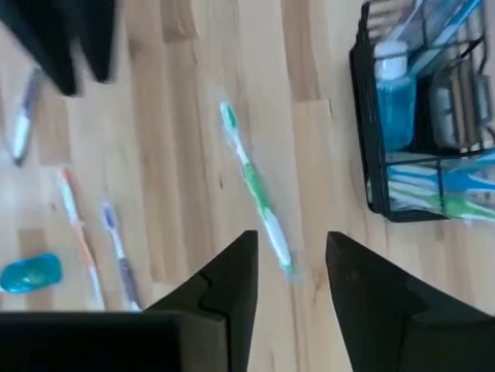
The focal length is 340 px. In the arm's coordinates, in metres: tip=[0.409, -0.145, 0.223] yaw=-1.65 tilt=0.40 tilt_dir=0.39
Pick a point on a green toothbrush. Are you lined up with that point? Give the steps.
Green toothbrush: at (230, 120)
Spot straight below the gripper: (315, 204)
Gap right in the picture ≈ -0.086 m
Gap up in the picture ≈ 0.085 m
Picture right, in the arm's axes = (cos(yaw), sin(yaw)) = (cos(-1.65), sin(-1.65)) = (-0.079, -0.997)
Picture up, in the arm's axes = (-sin(yaw), cos(yaw)) = (0.997, -0.079)
Move = gap right * picture right + gap up * picture up = -0.086 * (-0.079, -0.997) + 0.085 * (0.997, -0.079) = (0.092, 0.079) m
New position = tip + move = (0.409, -0.145) + (0.092, 0.079) = (0.501, -0.066) m
Length of the move = sqrt(0.092^2 + 0.079^2) = 0.121 m
Lined up (within 0.02 m)? 0.121 >= 0.02, so no
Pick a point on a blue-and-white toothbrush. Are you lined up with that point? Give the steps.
Blue-and-white toothbrush: at (110, 223)
Spot straight below the gripper: (315, 204)
Gap right in the picture ≈ -0.233 m
Gap up in the picture ≈ -0.025 m
Picture right, in the arm's axes = (cos(yaw), sin(yaw)) = (cos(-1.65), sin(-1.65)) = (-0.079, -0.997)
Picture up, in the arm's axes = (-sin(yaw), cos(yaw)) = (0.997, -0.079)
Move = gap right * picture right + gap up * picture up = -0.233 * (-0.079, -0.997) + (-0.025) * (0.997, -0.079) = (-0.007, 0.234) m
New position = tip + move = (0.409, -0.145) + (-0.007, 0.234) = (0.402, 0.089) m
Length of the move = sqrt((-0.007)^2 + 0.234^2) = 0.234 m
Lined up (within 0.02 m)? 0.234 >= 0.02, so no
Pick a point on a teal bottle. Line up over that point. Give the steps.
Teal bottle: at (30, 274)
Spot straight below the gripper: (315, 204)
Gap right in the picture ≈ -0.329 m
Gap up in the picture ≈ -0.085 m
Picture right, in the arm's axes = (cos(yaw), sin(yaw)) = (cos(-1.65), sin(-1.65)) = (-0.079, -0.997)
Picture up, in the arm's axes = (-sin(yaw), cos(yaw)) = (0.997, -0.079)
Move = gap right * picture right + gap up * picture up = -0.329 * (-0.079, -0.997) + (-0.085) * (0.997, -0.079) = (-0.059, 0.335) m
New position = tip + move = (0.409, -0.145) + (-0.059, 0.335) = (0.350, 0.190) m
Length of the move = sqrt((-0.059)^2 + 0.335^2) = 0.340 m
Lined up before moving (within 0.02 m)? 0.340 >= 0.02, so no
